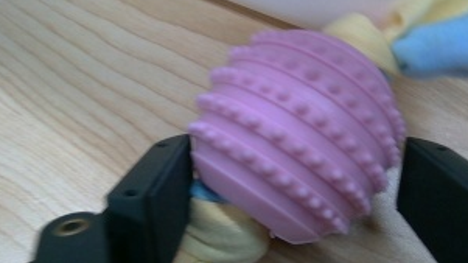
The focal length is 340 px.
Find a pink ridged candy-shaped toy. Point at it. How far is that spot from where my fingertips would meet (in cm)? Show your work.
Where the fingertips would meet: at (295, 167), depth ≈ 11.2 cm
Pink ridged candy-shaped toy: at (297, 129), depth ≈ 7.3 cm
Forward = object depth - fingertip depth = 7.3 - 11.2 = -3.9 cm
Right of the fingertips ≈ -0.3 cm
Down from the fingertips ≈ -1.0 cm
Distance = √(forward² + right² + down²) = √((-3.9)² + (-0.3)² + (-1.0)²) = 4.0 cm
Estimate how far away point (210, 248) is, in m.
0.082
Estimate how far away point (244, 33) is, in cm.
14.6
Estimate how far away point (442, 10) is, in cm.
9.1
